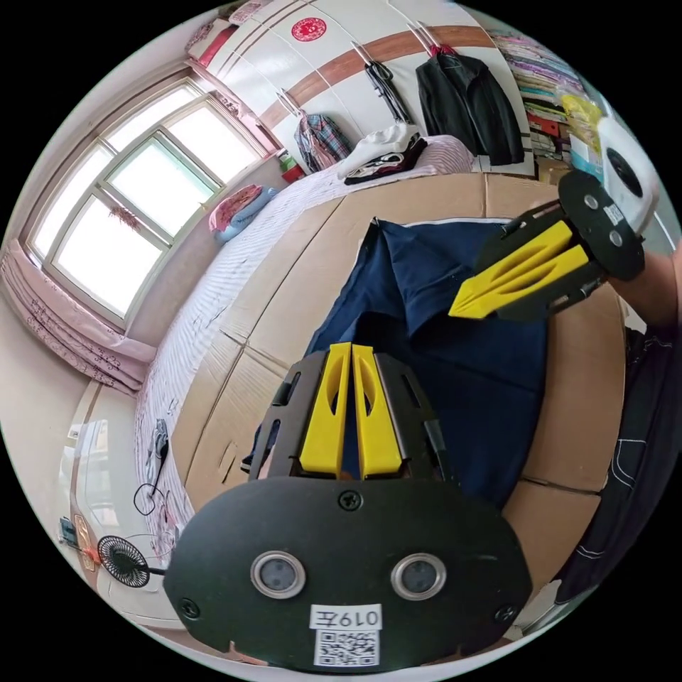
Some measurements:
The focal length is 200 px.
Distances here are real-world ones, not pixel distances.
The point at (486, 458) and the point at (190, 338) are 1691 millimetres apart.
The direct distance between the point at (408, 311) and the point at (493, 489) works out to 308 millimetres.
The point at (190, 338) appears at a camera distance of 1223 millimetres.
The z-distance from the camera to the point at (199, 268) is 2215 millimetres.
The distance between the lens and the point at (493, 489) is 180 millimetres.
